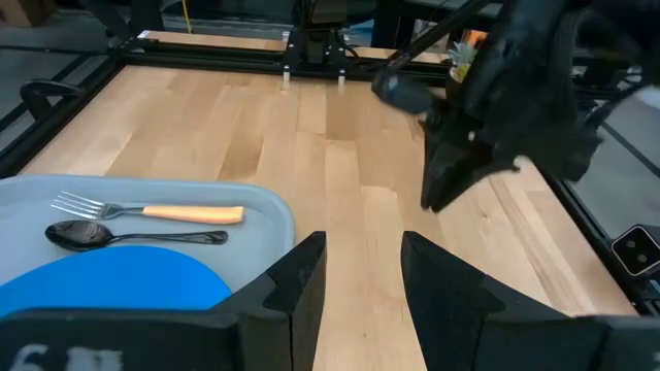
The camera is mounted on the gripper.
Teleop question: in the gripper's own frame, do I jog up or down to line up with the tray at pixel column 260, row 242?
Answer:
down
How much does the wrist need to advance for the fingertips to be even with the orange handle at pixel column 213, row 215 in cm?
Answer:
25.0 cm
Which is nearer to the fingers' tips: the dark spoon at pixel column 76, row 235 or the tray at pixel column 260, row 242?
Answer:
the tray
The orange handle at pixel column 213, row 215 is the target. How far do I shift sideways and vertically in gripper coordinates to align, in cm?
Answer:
left by 14.7 cm / down by 10.3 cm
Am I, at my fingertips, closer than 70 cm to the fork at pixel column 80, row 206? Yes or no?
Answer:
yes
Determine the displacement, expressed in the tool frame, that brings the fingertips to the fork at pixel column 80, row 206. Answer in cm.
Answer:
left by 30.5 cm / down by 9.5 cm / forward by 25.8 cm
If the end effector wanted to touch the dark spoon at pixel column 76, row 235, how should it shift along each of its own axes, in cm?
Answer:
left by 27.5 cm / down by 10.6 cm / forward by 20.6 cm
